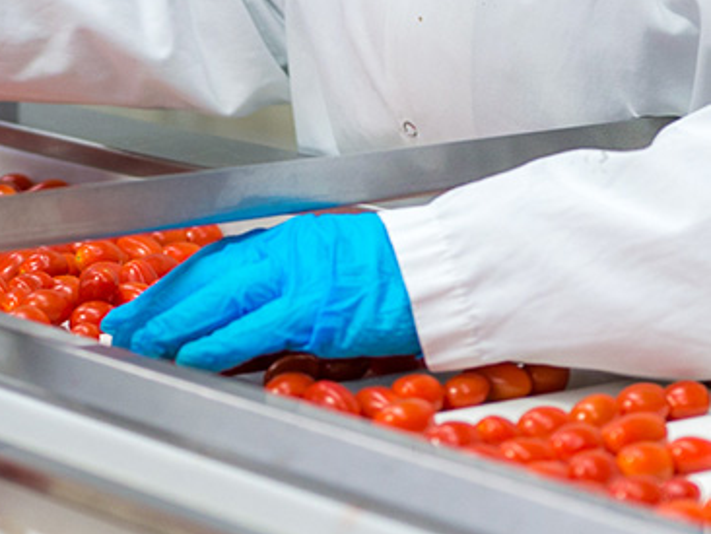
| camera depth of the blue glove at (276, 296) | 1.60 meters |
